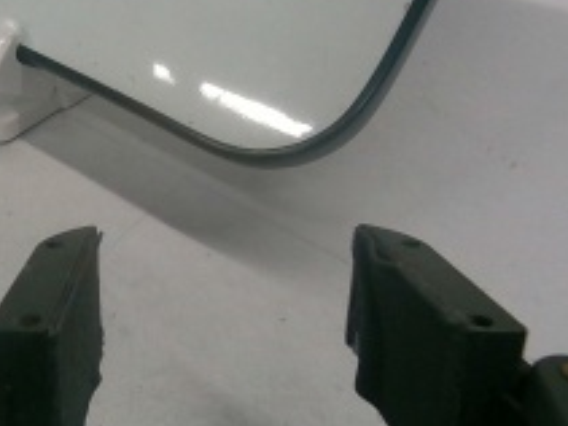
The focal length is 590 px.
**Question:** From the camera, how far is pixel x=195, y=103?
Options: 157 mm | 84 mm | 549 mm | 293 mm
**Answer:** 157 mm

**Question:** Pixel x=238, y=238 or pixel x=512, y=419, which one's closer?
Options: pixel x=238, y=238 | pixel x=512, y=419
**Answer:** pixel x=512, y=419

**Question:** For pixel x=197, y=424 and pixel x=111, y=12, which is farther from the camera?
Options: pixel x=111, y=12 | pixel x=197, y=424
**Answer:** pixel x=111, y=12

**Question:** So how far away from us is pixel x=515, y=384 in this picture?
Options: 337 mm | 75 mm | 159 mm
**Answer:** 75 mm

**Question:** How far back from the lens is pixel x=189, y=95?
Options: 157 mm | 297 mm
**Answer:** 157 mm

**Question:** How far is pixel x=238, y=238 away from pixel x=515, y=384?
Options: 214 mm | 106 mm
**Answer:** 106 mm

